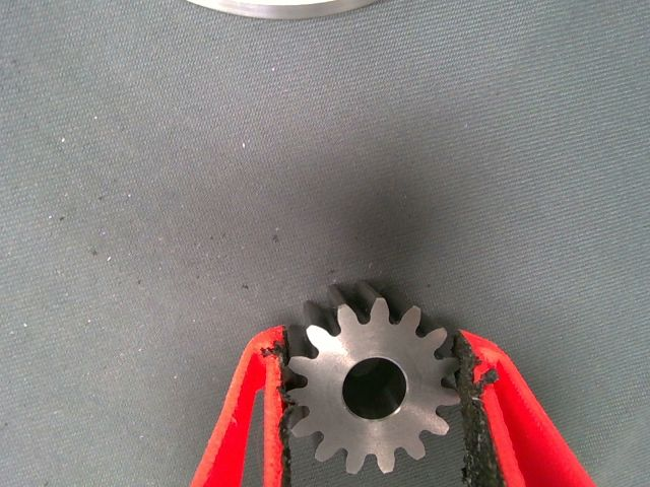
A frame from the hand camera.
Could you estimate how far the surface at (401, 182) is from the camera? Give it in inches. Leave out the unit.
4.4
Tell me which of the surface at (213, 361) and the surface at (258, 365) is more distant from the lens.
surface at (213, 361)
How far is the surface at (415, 255) from me, looking through this camera? Give it in inches. Leave out the unit.
4.5
